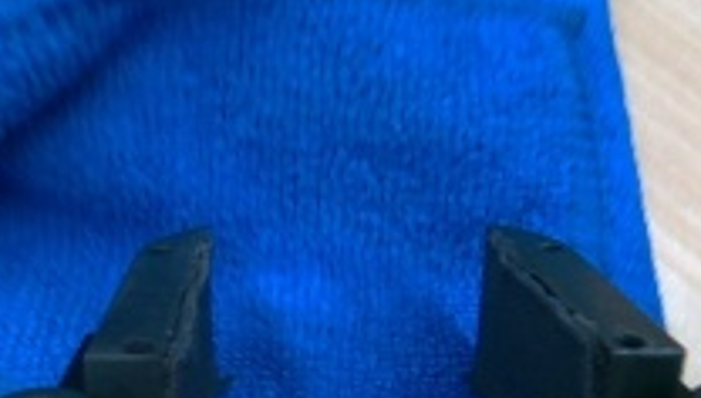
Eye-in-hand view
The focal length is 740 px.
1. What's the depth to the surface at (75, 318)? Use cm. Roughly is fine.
Somewhere near 10 cm.
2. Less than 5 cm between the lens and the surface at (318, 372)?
no
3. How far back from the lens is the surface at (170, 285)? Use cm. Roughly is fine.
8 cm.
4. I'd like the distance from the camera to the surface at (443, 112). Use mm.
I'd estimate 117 mm.
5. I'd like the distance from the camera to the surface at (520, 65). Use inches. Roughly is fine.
About 5 in from the camera.
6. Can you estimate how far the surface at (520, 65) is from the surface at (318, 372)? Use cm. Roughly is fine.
Roughly 6 cm in a straight line.
